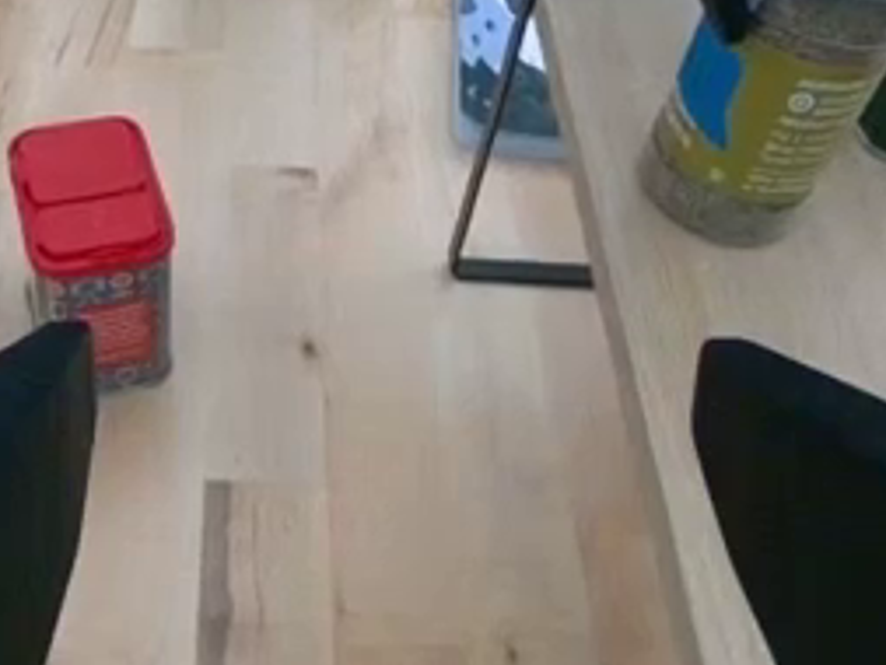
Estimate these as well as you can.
How far from the camera would you say the lid seen at (85, 176) is? Report lengths in mm. Format: JSON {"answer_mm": 385}
Does the lid seen at (85, 176) measure less than 63 millimetres from side to side? Format: JSON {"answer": true}
